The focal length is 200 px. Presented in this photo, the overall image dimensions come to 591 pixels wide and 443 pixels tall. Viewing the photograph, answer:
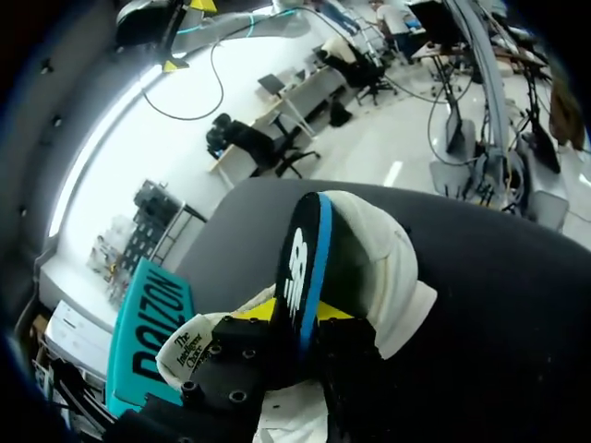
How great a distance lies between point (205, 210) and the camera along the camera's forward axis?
8.812ft

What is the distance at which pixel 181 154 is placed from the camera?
231.8cm

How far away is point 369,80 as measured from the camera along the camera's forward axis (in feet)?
7.195

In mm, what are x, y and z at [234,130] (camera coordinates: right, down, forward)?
(-630, -971, 1736)

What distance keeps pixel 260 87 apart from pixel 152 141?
1.943 m

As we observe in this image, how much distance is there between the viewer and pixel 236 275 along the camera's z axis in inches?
13.53

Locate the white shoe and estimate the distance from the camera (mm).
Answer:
(382,263), 92 mm

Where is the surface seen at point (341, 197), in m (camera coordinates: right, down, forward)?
(0.025, -0.017, 0.107)

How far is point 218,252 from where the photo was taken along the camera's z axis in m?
0.461

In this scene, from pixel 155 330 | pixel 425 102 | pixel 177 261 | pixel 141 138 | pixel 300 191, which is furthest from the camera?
pixel 177 261

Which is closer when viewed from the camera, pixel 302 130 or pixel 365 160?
pixel 365 160

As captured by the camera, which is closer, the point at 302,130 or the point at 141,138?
the point at 141,138

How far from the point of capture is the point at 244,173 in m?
2.915

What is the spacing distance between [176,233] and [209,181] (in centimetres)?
93.9

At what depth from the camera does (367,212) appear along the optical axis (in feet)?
0.334

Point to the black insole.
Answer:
(303, 249)

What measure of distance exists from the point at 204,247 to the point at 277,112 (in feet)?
8.438

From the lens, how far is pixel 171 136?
85.10 inches

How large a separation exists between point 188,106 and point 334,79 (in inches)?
115.19
